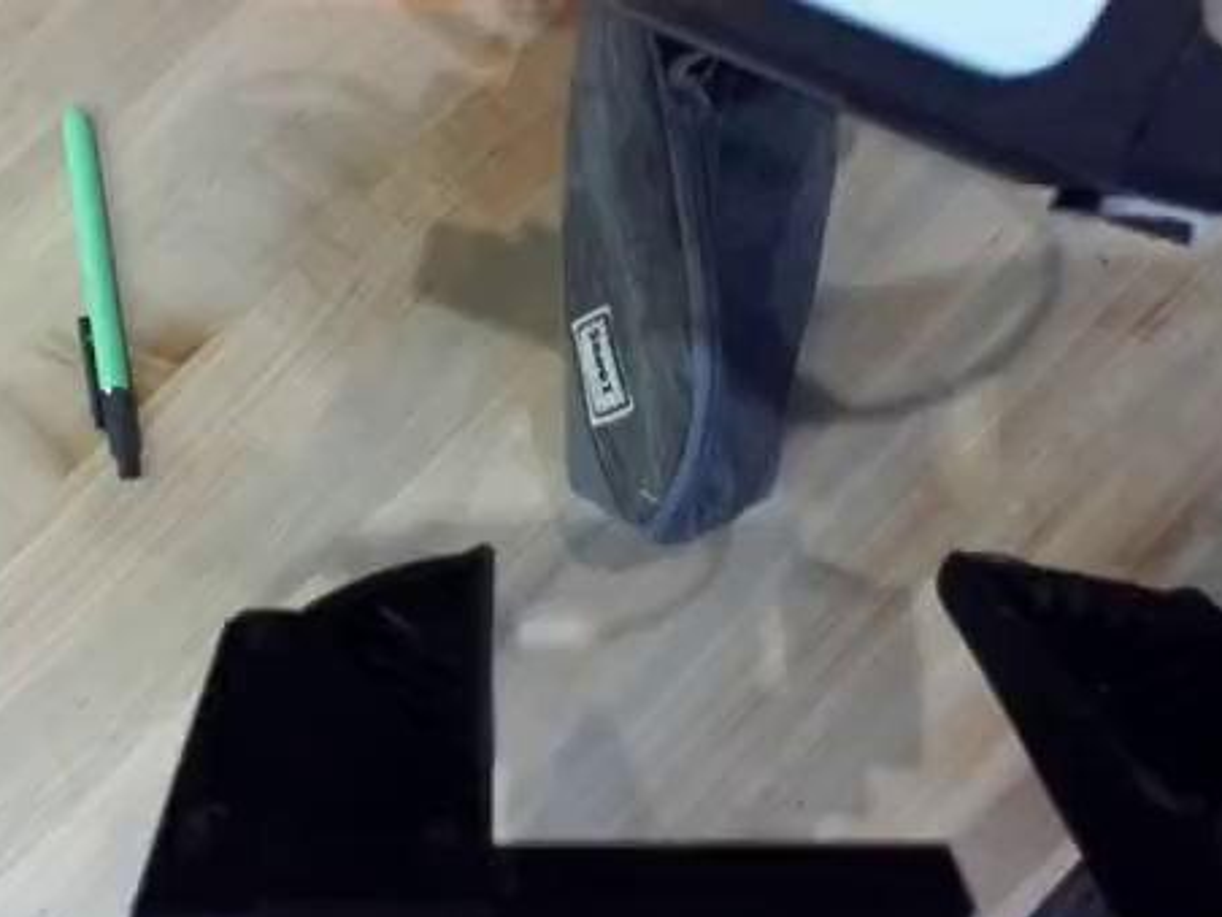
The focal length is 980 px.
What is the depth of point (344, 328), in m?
0.373
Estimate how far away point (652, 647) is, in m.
0.360
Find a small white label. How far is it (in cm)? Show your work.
Position in the image: (593, 328)
Edge pixels: (589, 312), (613, 420)
Size in the image = sqrt((613 - 589)^2 + (420 - 312)^2) = 111 px
Actual size: about 3.7 cm
Distance = focal length * actual size / size in the image = 980 * 3.7 / 111 = 32.7 cm
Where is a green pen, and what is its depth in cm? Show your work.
Position in the image: (101, 325)
Edge pixels: (68, 110), (123, 476)
Size in the image = sqrt((123 - 68)^2 + (476 - 110)^2) = 370 px
Actual size: about 14.4 cm
Distance = focal length * actual size / size in the image = 980 * 14.4 / 370 = 38.1 cm
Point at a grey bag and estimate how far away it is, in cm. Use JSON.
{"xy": [701, 147], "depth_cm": 28.2}
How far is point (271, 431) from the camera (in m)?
0.369
